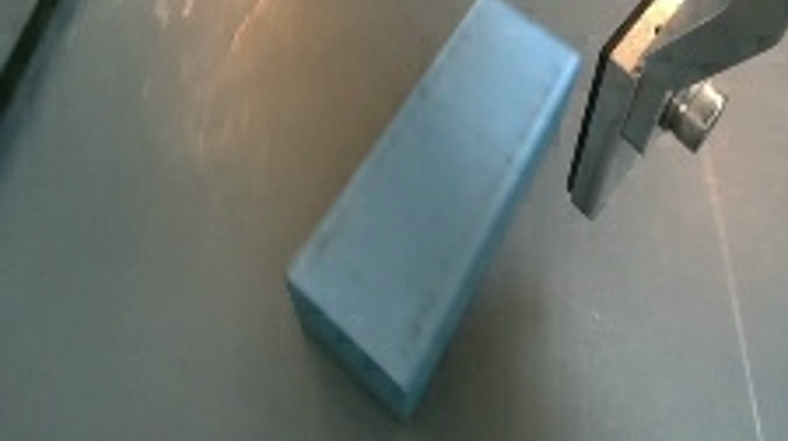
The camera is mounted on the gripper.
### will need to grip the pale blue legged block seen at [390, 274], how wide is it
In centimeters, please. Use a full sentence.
Width-wise, the pale blue legged block seen at [390, 274] comes in at 4.1 centimeters.

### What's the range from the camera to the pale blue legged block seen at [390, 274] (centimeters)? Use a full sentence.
From the viewpoint of this photo, the pale blue legged block seen at [390, 274] is 14.5 centimeters away.

